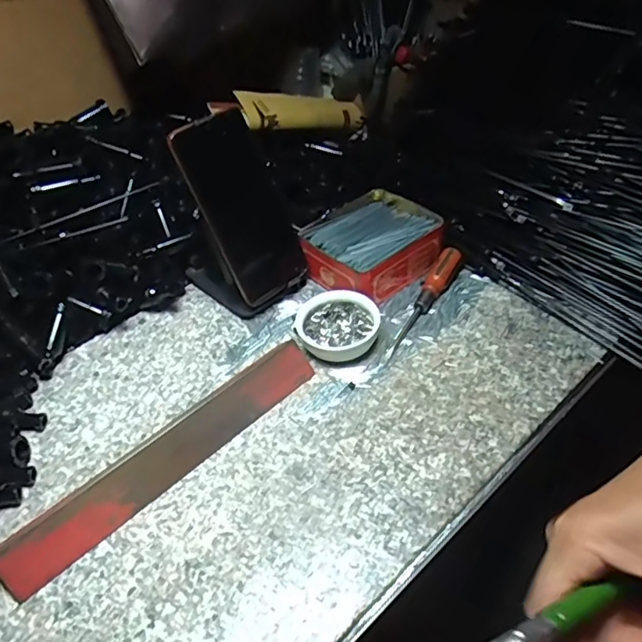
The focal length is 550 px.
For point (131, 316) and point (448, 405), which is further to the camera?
point (131, 316)

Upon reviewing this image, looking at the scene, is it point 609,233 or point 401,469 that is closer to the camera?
point 401,469

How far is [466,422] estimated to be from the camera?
0.426m

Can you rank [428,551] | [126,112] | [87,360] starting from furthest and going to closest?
[126,112] → [87,360] → [428,551]

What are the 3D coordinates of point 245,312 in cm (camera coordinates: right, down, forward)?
(-7.3, -0.9, 53.6)

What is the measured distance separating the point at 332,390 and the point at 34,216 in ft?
1.136

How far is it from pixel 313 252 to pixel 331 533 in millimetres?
267

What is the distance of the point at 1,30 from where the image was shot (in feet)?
1.937

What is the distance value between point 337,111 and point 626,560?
0.667 meters

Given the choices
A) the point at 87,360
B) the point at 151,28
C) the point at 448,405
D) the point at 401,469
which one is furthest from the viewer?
the point at 151,28

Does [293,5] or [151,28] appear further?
[293,5]

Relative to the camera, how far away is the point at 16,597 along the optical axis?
13.84 inches

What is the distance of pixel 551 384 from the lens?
44.4cm

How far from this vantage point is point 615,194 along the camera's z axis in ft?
1.737

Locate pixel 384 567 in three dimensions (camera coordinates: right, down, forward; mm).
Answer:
(41, 157, 350)

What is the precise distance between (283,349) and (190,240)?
190 millimetres

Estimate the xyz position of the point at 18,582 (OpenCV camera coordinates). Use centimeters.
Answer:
(-19.3, 16.7, 35.2)

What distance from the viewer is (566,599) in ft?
0.796

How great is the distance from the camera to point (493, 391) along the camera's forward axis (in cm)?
44.5

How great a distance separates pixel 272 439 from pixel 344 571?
0.379 feet

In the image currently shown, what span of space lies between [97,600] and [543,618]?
0.876 feet

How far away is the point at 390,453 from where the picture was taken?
0.410 metres

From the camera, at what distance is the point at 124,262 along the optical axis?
1.815 ft
